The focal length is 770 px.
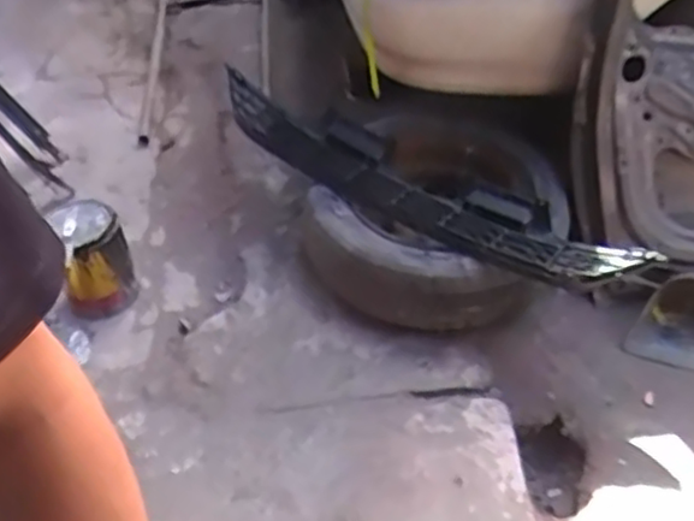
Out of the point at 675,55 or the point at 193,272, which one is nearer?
the point at 675,55

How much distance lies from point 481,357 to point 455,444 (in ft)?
0.744

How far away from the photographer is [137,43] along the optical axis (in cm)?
245.7

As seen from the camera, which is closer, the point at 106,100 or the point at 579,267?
the point at 579,267

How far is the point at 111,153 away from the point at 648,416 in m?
1.492

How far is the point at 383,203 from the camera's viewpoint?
1.641 meters

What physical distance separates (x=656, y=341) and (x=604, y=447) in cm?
27.8

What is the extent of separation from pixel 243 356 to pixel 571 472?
69.7 centimetres

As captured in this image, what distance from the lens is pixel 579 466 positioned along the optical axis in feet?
4.874

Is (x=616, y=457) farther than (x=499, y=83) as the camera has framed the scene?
No

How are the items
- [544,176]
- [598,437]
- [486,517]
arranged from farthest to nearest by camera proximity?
[544,176]
[598,437]
[486,517]

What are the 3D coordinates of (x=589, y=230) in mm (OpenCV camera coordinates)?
(532, -66, 1657)

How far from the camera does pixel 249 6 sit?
262.7 cm

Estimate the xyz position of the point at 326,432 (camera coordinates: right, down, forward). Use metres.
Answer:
(-0.039, 0.333, 1.476)

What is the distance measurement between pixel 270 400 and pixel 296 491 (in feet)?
0.711

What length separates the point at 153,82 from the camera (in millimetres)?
2315

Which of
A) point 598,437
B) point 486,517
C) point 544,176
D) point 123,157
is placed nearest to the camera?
point 486,517

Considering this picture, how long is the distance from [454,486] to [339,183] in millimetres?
698

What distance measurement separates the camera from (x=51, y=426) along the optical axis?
40.6 cm

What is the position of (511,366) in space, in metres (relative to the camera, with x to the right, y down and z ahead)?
(0.356, 0.229, 1.635)

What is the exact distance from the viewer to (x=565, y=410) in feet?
4.968

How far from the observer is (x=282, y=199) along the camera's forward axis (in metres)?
1.984

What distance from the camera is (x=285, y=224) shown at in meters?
1.853
